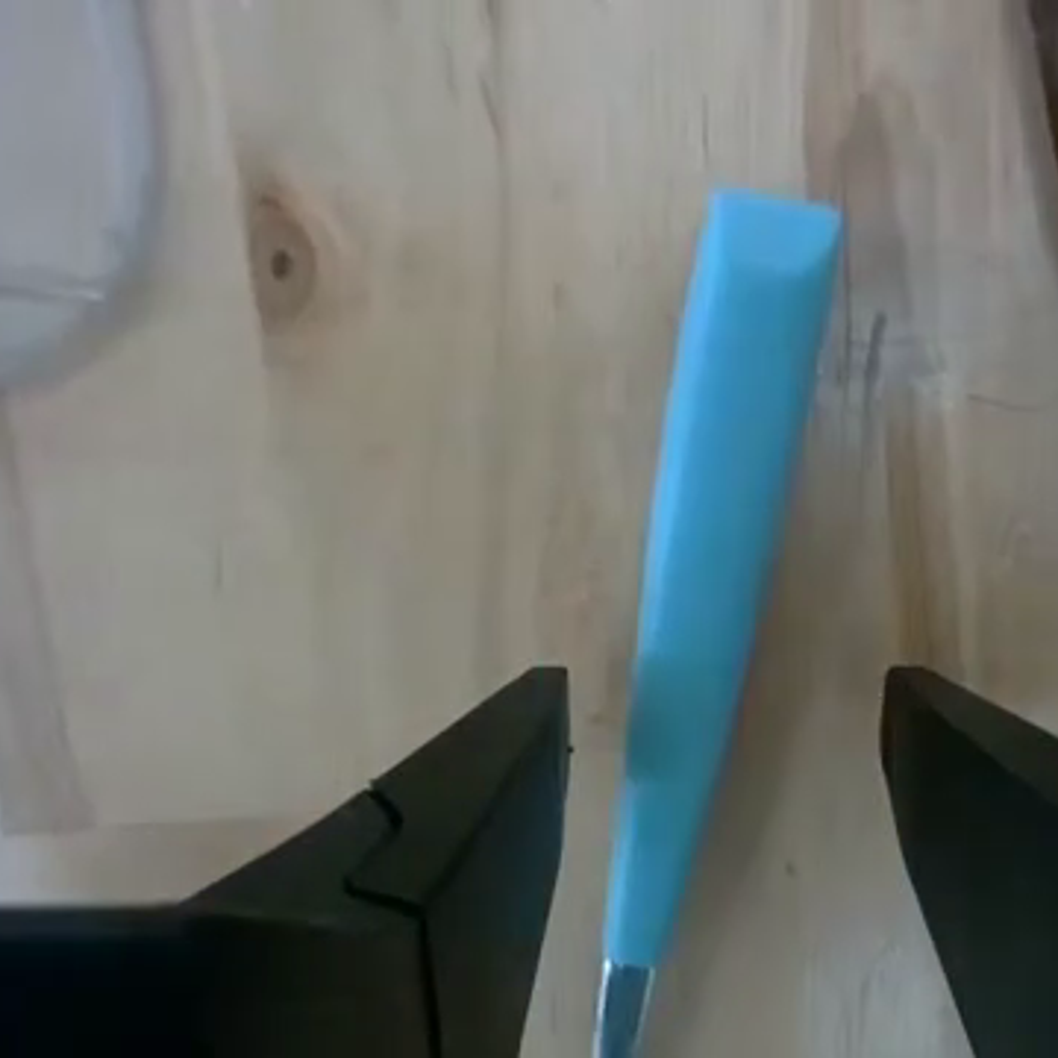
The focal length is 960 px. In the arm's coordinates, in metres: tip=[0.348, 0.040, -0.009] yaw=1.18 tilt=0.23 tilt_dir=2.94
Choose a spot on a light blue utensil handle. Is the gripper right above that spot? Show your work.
Light blue utensil handle: pixel (712, 501)
Where the gripper would land: (734, 703)
Gap right in the image ≈ -0.002 m
Gap up in the image ≈ 0.024 m
Image right, in the arm's axes = (cos(yaw), sin(yaw)) = (cos(1.18), sin(1.18)) = (0.381, 0.925)
Image up, in the arm's axes = (-sin(yaw), cos(yaw)) = (-0.925, 0.381)
Move = gap right × image right + gap up × image up = -0.002 × (0.381, 0.925) + 0.024 × (-0.925, 0.381) = (-0.023, 0.007) m
Target = tip + move = (0.348, 0.040) + (-0.023, 0.007) = (0.325, 0.047) m
Length of the move = √((-0.023)² + 0.007²) = 0.024 m
Lined up (within 0.02 m)? 0.024 ≥ 0.02, so no
